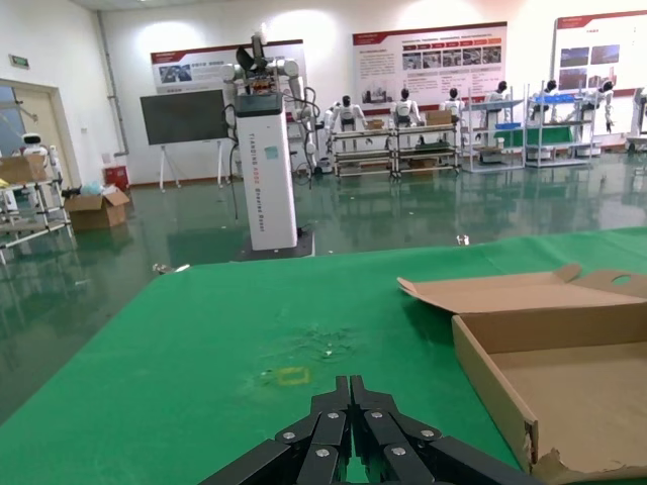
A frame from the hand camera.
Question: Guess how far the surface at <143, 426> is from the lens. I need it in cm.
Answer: 43.4 cm.

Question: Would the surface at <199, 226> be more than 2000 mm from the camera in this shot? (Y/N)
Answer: Y.

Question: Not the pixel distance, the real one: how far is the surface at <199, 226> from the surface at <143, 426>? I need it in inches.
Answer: 159.9 in.

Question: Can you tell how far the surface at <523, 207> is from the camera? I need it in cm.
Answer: 388.8 cm.

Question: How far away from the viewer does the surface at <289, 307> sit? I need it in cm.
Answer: 68.2 cm.

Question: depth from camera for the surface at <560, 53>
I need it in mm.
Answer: 6122 mm.

